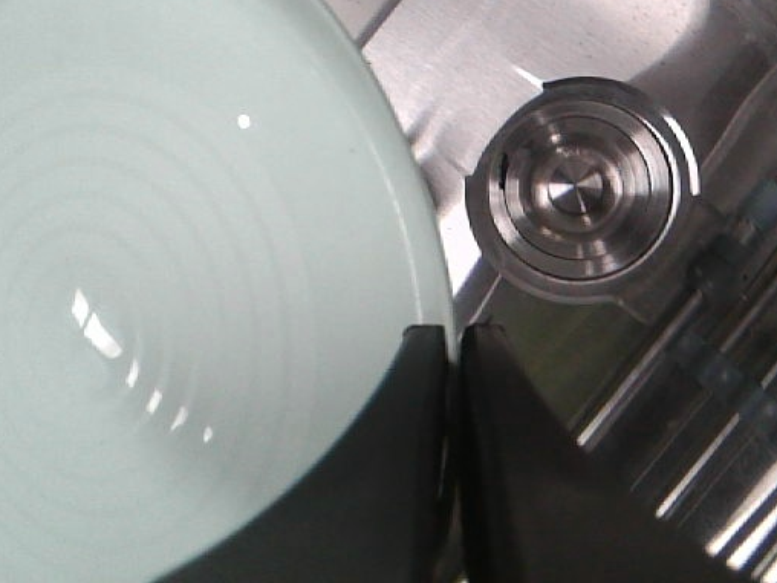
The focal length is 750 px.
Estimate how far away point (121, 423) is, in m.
0.154
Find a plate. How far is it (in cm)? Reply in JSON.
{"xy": [204, 245], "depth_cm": 14.9}
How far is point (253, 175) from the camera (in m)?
0.145
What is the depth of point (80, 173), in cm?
15.6
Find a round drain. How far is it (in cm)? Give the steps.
Position in the image: (577, 185)
Endpoints: (505, 276), (649, 103)
Apparent span = √((649 − 505)² + (276 − 103)²) = 225 px
True span ≈ 13.6 cm
Depth = focal length × true span ÷ apparent span = 750 × 13.6 ÷ 225 = 45.3 cm
